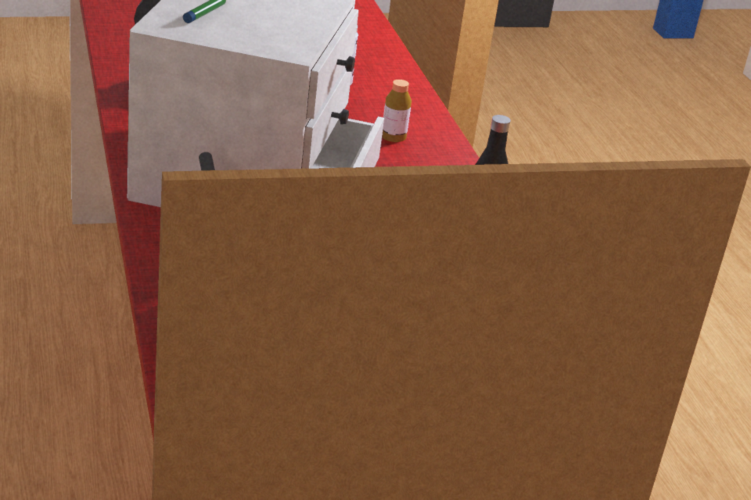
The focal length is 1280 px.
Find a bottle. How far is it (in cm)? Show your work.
Location: (397, 112)
Endpoints: (392, 141), (401, 79)
Size in pixels = sqrt((401 - 392)^2 + (141 - 79)^2) = 63 px
Physical size ≈ 12.2 cm
Depth = focal length * physical size / size in pixels = 1280 * 12.2 / 63 = 247.9 cm
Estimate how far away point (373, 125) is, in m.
2.342
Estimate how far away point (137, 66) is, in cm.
204.0
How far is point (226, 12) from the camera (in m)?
2.125
